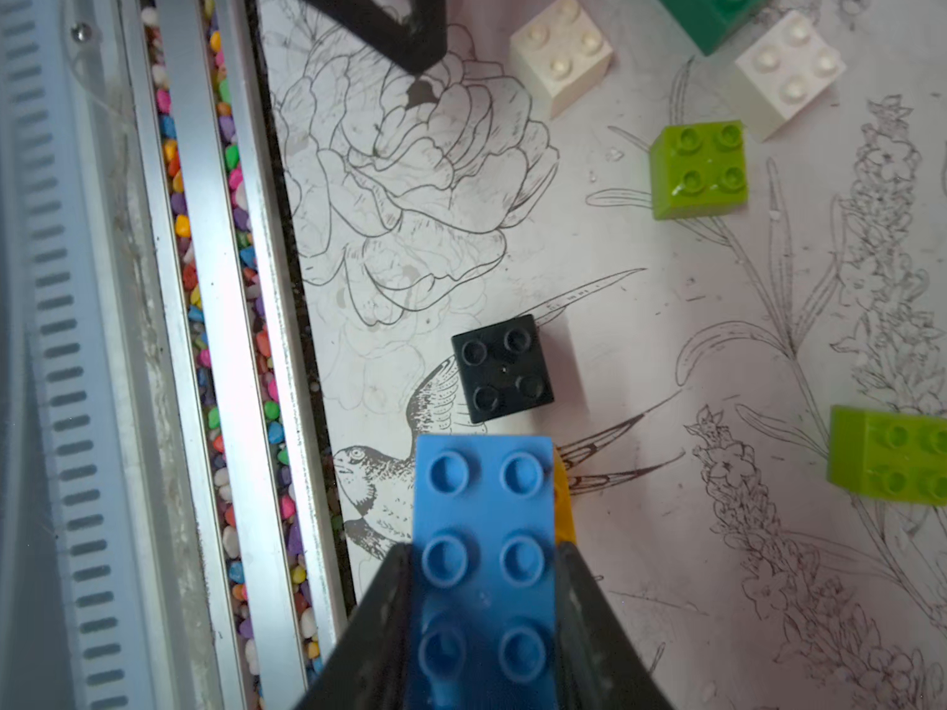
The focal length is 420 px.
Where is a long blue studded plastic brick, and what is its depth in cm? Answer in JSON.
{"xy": [481, 630], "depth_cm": 8.4}
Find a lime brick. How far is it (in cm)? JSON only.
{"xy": [891, 455], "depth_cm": 16.2}
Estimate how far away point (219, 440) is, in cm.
20.0
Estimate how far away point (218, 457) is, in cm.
20.2
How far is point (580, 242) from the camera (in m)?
0.192
